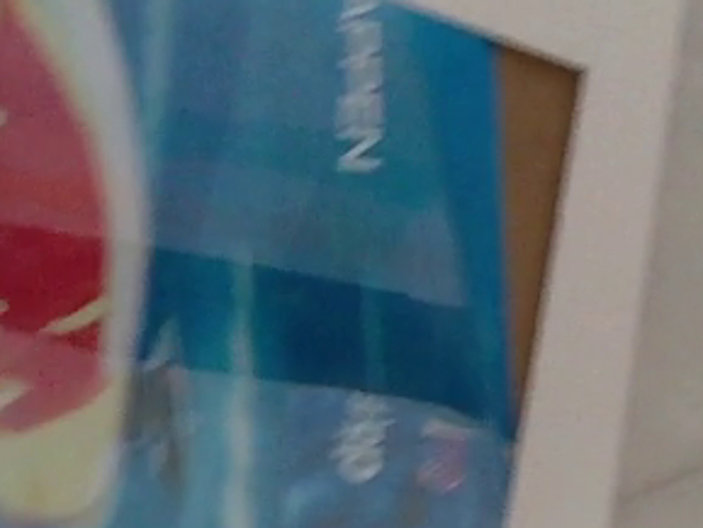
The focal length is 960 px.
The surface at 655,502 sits 0.226 m from the camera.
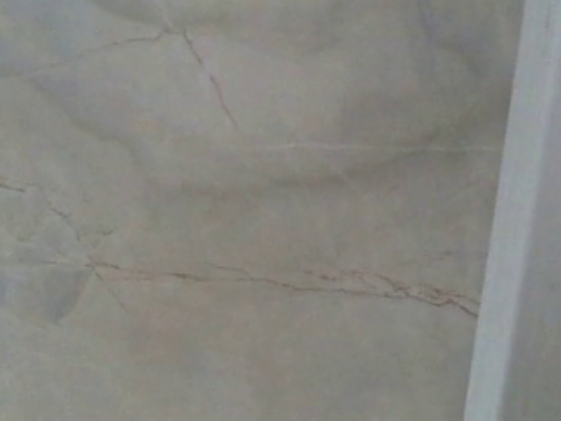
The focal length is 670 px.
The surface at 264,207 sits 0.105 m from the camera.
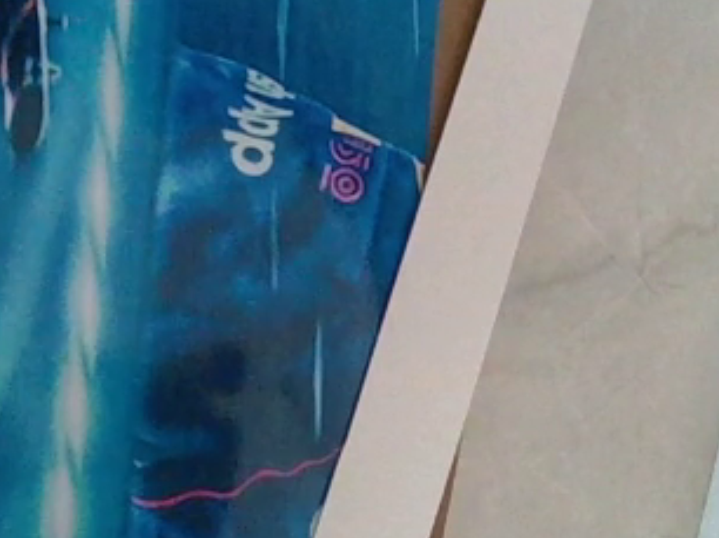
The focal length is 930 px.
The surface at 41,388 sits 0.152 m from the camera.
